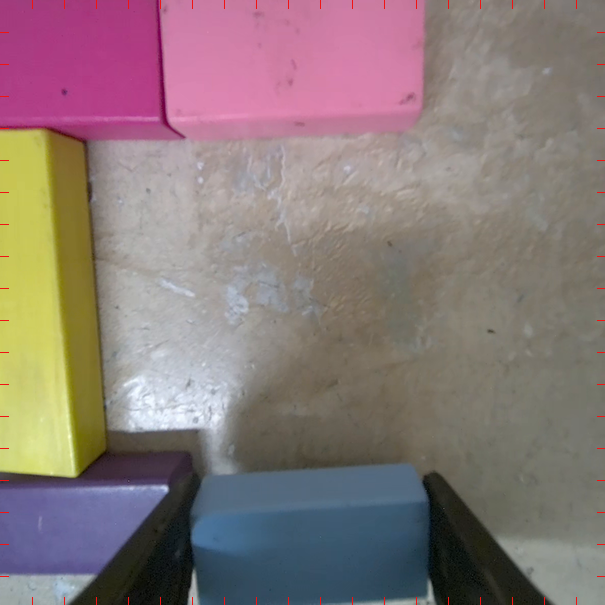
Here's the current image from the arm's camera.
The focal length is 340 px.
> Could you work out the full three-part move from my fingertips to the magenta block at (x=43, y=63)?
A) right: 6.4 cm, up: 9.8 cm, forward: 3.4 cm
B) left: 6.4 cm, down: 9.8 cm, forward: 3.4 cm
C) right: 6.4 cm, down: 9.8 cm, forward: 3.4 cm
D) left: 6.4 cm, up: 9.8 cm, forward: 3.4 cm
D
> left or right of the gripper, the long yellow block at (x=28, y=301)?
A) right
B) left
B
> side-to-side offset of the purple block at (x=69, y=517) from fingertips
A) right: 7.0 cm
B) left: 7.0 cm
B
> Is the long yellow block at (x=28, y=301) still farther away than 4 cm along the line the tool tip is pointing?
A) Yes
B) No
B
